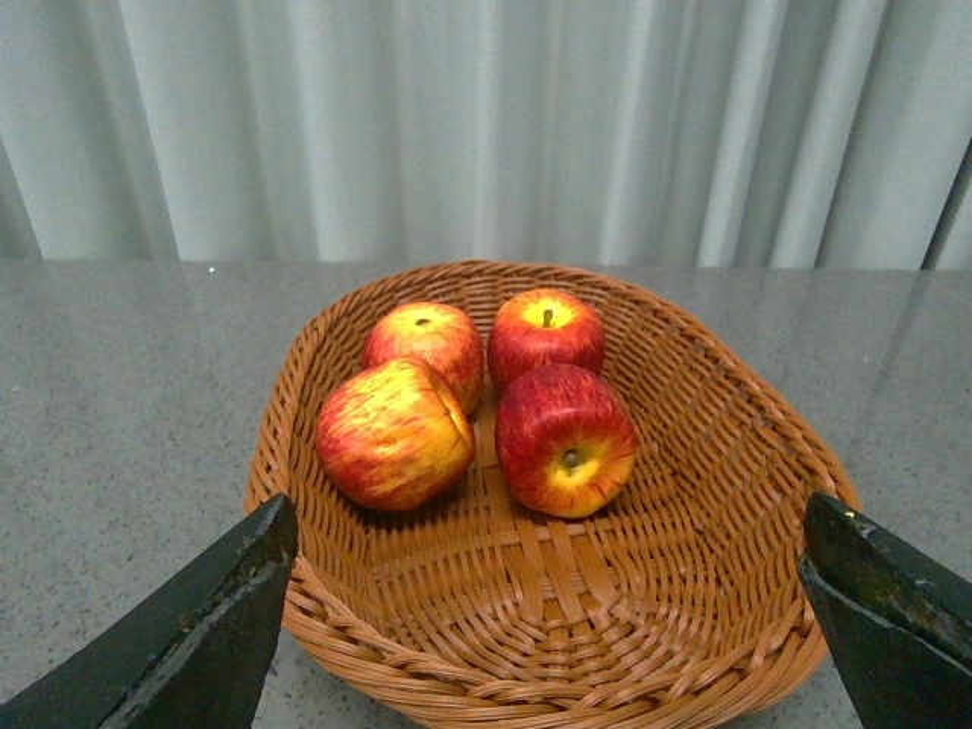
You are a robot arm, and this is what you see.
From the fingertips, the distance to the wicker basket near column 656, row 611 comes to 0.17 m.
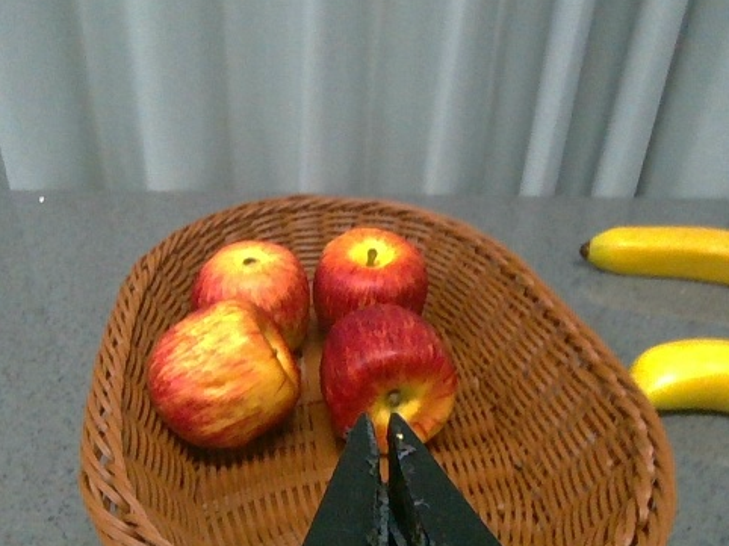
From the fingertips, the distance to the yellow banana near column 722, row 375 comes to 0.32 m.
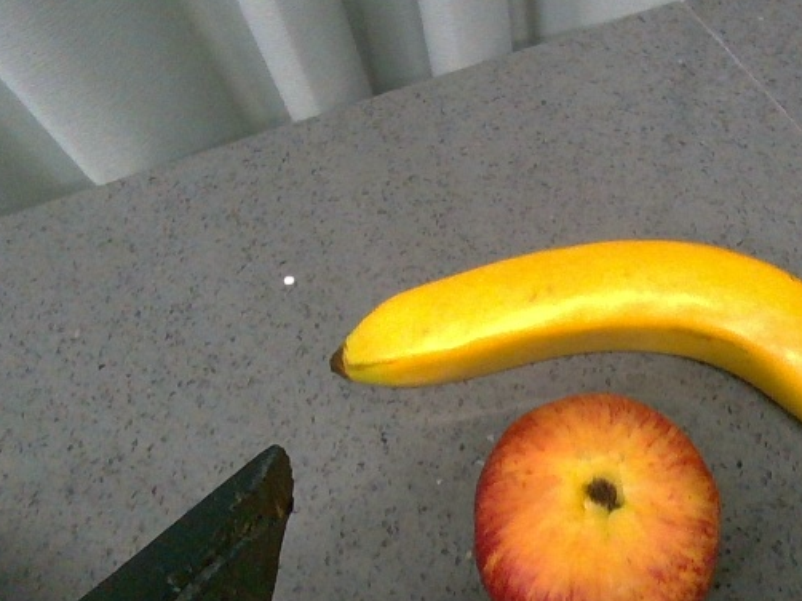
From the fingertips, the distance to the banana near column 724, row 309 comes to 0.13 m.
